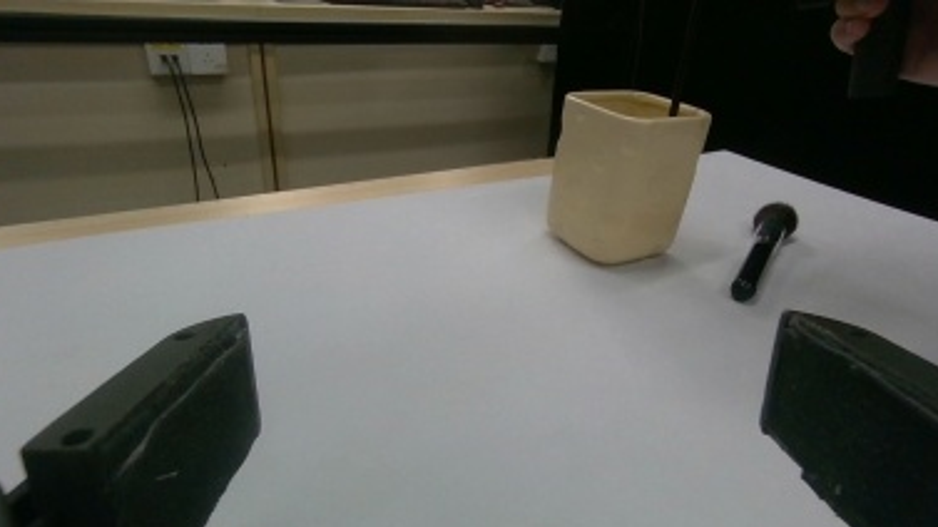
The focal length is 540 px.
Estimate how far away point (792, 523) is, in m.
0.217
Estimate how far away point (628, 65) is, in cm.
133.1
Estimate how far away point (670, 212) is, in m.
0.387
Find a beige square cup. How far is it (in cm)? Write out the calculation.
Location: (628, 150)
Edge pixels: (556, 166), (689, 189)
Size in the image = sqrt((689 - 556)**2 + (189 - 166)**2) = 135 px
True size ~ 9.4 cm
Depth = focal length * true size / size in the image = 540 * 9.4 / 135 = 37.6 cm
